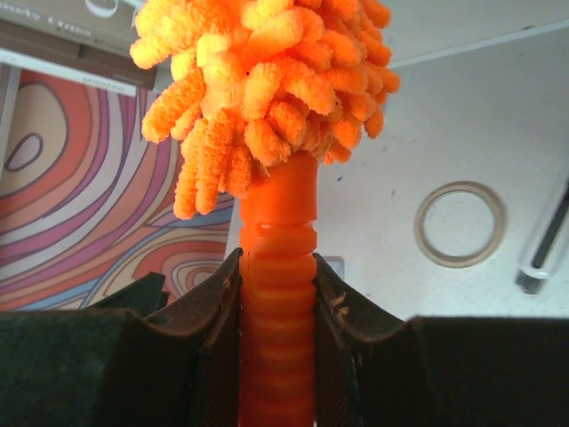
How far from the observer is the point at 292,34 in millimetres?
83

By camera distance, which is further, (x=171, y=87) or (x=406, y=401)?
(x=171, y=87)

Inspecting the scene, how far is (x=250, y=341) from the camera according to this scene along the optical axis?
10.4cm

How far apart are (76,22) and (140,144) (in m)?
0.31

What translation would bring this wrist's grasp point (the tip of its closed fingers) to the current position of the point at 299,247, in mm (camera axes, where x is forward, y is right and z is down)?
(-43, 6, -8)

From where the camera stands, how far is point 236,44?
9.1cm

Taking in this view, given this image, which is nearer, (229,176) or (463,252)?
(229,176)

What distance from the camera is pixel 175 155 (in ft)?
2.14

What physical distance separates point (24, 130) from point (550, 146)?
642mm

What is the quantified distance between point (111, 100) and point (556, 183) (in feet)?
1.98

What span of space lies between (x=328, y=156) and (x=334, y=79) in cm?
2.9

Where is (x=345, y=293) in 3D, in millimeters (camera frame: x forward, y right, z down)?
(98, 17, 21)

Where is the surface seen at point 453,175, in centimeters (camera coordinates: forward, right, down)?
(40.1, 19.5, -4.8)

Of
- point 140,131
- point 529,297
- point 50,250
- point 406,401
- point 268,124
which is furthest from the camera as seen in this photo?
point 140,131

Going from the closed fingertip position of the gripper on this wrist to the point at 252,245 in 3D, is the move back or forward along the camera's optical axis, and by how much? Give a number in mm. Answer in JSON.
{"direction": "back", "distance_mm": 43}

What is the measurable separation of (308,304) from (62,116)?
0.56m

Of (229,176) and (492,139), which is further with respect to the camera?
(492,139)

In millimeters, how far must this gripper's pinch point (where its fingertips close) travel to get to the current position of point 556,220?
307

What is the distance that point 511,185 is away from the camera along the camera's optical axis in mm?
359

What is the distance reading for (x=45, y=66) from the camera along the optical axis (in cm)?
36.8

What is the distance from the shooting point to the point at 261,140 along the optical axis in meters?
0.09

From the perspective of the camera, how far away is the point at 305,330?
0.10m

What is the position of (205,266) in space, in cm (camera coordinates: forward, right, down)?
(72.5, -16.0, 10.1)

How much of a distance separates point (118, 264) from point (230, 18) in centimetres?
59.3

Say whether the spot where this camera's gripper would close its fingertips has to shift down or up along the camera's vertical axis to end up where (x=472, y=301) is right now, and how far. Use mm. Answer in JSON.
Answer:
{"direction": "down", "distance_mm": 71}

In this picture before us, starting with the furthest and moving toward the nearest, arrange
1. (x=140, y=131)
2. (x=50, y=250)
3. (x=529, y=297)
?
(x=140, y=131)
(x=50, y=250)
(x=529, y=297)

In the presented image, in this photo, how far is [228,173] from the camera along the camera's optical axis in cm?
9.7
